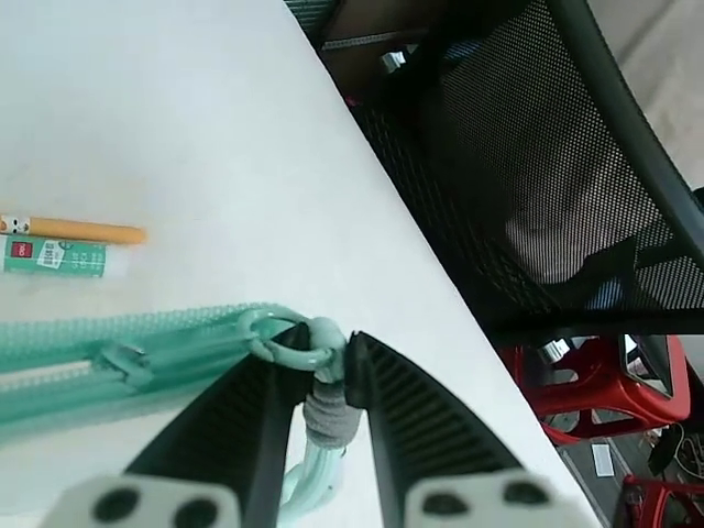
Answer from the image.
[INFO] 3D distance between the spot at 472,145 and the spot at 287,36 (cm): 21.6
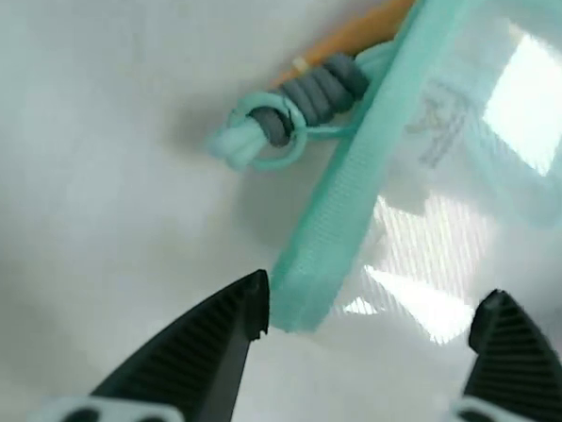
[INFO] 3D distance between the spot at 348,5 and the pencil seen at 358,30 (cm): 1.0
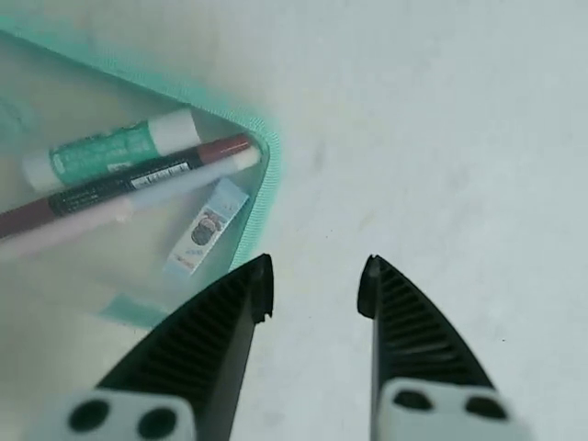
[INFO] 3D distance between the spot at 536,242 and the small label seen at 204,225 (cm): 20.8
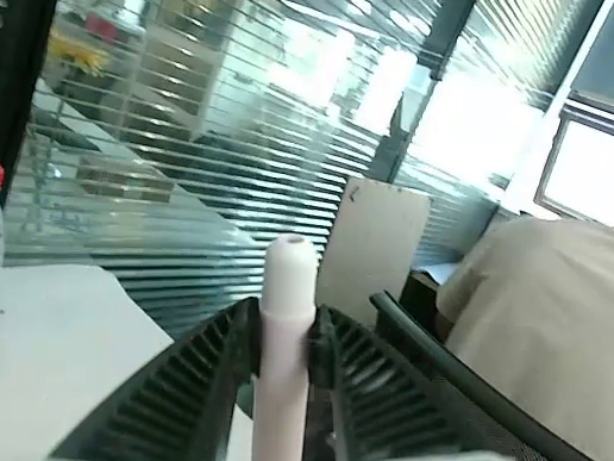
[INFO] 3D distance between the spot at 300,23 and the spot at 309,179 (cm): 31.0
